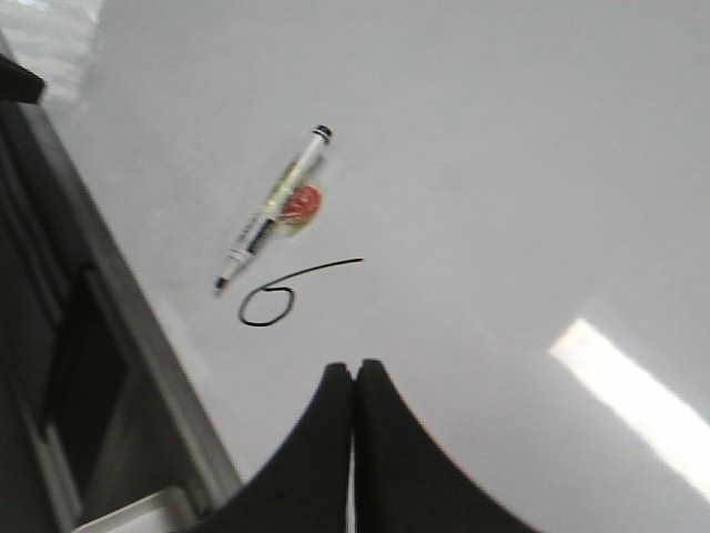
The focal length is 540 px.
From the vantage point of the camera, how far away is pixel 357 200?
388 millimetres

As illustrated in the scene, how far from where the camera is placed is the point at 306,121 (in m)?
0.432

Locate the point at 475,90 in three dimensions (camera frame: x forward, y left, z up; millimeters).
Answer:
(404, -86, 122)

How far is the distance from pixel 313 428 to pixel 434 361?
24.7 centimetres

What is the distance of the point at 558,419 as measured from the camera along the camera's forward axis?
300 millimetres

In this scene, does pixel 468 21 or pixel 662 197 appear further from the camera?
pixel 468 21

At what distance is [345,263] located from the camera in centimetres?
36.7

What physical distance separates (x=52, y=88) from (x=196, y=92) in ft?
0.556

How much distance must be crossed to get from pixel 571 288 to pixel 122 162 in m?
0.366

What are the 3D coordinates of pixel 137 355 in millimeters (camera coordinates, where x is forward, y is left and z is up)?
(370, 151, -68)

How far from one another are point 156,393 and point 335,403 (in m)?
0.295

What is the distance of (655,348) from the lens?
0.306m

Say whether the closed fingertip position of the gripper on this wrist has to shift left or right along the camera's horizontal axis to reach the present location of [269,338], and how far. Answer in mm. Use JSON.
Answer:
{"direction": "left", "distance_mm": 59}

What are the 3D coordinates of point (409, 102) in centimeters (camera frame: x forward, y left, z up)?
(41.5, -3.9, 11.6)

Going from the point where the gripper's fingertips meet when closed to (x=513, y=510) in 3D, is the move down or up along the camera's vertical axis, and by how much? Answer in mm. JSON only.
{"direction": "down", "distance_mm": 100}

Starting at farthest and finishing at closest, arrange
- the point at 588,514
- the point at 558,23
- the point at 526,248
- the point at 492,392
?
the point at 558,23 > the point at 526,248 > the point at 492,392 > the point at 588,514

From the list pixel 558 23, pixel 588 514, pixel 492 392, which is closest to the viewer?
pixel 588 514

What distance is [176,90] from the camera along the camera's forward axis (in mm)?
487

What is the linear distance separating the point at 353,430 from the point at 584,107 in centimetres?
34.5

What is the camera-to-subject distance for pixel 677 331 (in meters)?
0.307

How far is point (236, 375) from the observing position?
0.343 meters

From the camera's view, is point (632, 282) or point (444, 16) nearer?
point (632, 282)

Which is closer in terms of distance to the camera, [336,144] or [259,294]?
[259,294]

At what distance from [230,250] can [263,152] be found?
0.088m

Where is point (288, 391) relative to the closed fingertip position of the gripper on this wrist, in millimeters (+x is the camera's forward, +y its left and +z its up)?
(216, 44, -52)

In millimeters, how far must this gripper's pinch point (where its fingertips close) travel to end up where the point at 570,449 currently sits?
220

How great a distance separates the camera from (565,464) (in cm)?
29.0
